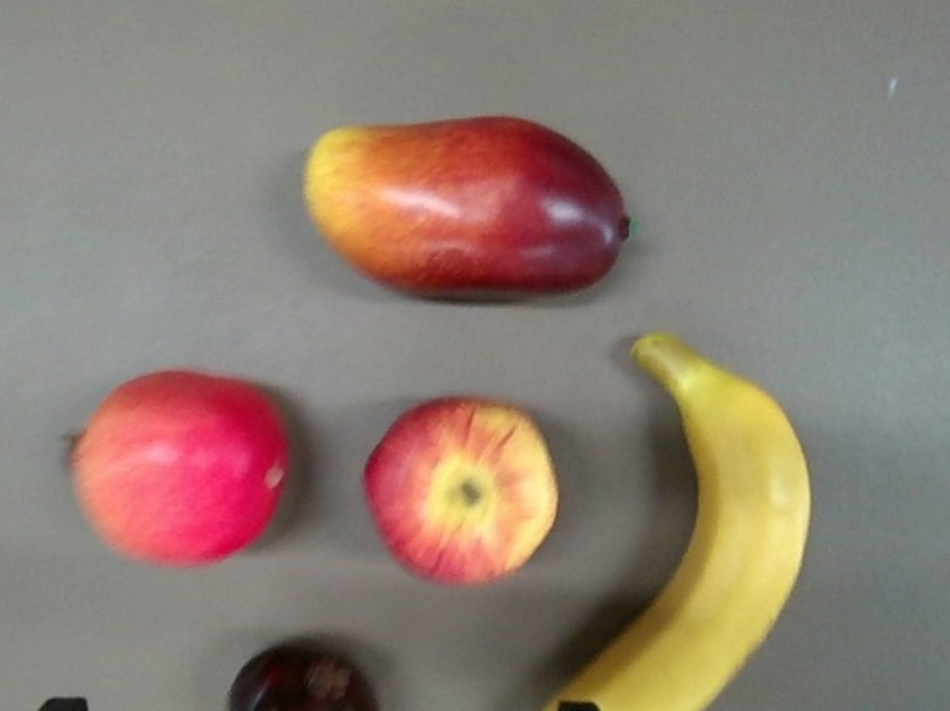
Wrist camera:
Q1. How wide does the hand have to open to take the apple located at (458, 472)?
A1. approx. 65 mm

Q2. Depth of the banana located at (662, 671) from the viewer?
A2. approx. 304 mm

